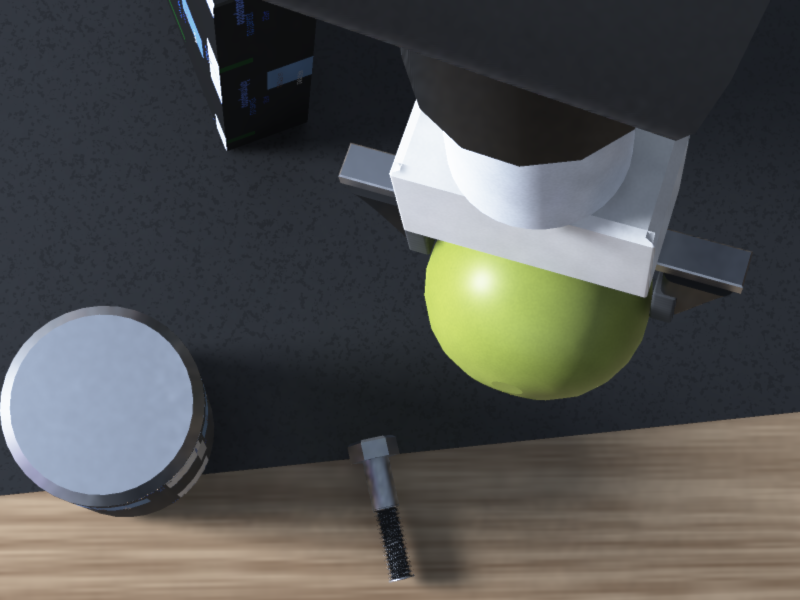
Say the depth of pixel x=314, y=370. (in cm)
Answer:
67.2
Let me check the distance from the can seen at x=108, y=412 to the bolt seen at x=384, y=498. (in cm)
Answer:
14.6
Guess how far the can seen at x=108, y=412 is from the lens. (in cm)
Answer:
55.2
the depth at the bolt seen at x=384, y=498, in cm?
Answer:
65.0
